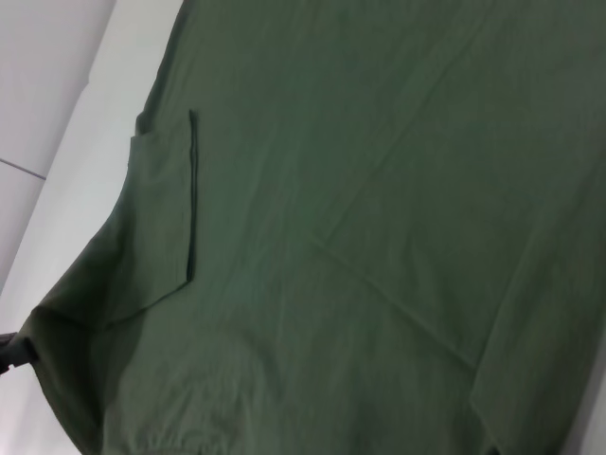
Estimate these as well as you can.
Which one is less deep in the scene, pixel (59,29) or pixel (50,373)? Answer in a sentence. Pixel (50,373) is nearer the lens.
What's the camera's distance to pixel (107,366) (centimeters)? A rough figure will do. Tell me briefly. Around 47 cm.
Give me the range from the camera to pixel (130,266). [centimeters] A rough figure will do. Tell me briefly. Roughly 51 cm.
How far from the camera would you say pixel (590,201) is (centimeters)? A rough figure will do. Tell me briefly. 22 cm.
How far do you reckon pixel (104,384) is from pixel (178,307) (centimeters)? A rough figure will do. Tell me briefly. roughly 10 cm
